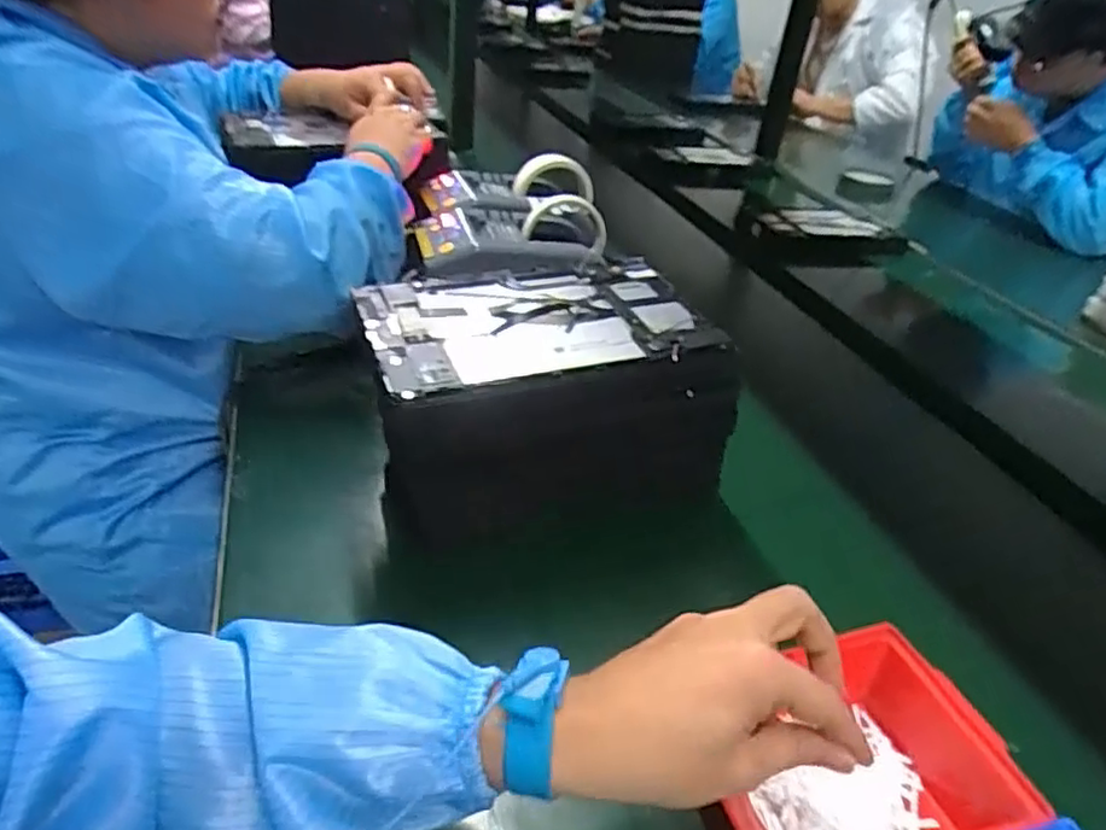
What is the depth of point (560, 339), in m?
0.53
